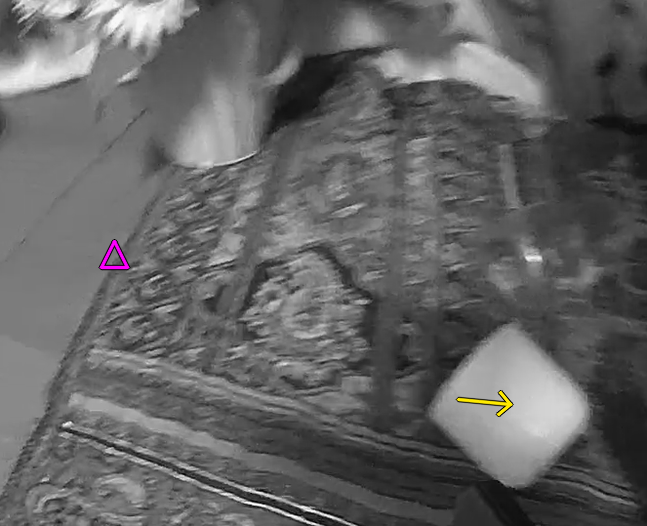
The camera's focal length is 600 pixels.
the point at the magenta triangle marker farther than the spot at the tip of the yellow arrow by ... 14.0 centimetres
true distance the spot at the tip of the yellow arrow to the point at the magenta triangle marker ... 29.0 centimetres
